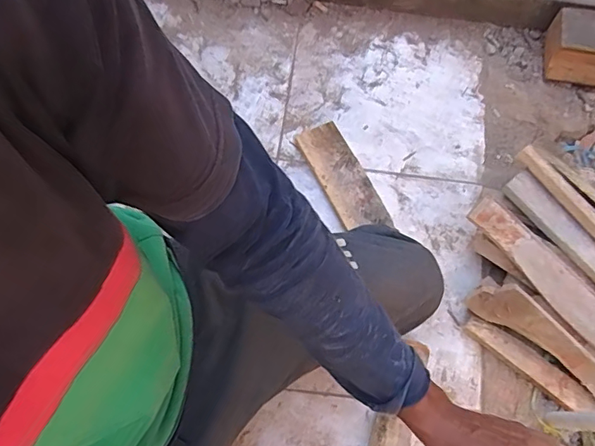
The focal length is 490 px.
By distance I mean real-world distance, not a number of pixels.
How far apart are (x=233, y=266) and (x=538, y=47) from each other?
3.125ft

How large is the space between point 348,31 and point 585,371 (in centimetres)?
80.1

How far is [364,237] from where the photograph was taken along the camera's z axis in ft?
2.169

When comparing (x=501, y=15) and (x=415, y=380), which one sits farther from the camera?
(x=501, y=15)

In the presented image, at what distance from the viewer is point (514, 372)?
0.788 metres

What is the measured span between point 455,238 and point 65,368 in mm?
715

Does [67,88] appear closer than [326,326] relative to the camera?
Yes

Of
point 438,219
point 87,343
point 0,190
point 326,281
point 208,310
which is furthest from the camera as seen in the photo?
point 438,219

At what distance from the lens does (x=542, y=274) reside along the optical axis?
2.520ft

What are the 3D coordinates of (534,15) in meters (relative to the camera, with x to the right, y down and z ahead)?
(0.497, -0.433, 1.017)

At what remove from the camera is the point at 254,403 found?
1.760 feet

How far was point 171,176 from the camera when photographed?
30.2 centimetres

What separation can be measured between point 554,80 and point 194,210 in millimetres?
947

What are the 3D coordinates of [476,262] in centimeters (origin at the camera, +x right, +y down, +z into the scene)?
(31.5, 7.0, 83.9)

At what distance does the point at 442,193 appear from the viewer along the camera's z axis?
900 millimetres

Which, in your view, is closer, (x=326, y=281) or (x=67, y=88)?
(x=67, y=88)

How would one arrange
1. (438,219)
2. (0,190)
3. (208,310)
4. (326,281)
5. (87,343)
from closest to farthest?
(0,190), (87,343), (326,281), (208,310), (438,219)

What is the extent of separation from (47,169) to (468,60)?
975 mm

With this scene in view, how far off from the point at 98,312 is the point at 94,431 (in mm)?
123

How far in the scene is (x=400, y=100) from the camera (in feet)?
3.232

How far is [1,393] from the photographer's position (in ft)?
0.841

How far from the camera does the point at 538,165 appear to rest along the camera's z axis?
847 millimetres

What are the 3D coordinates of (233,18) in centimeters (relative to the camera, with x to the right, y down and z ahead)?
(-13.3, -43.4, 108.2)
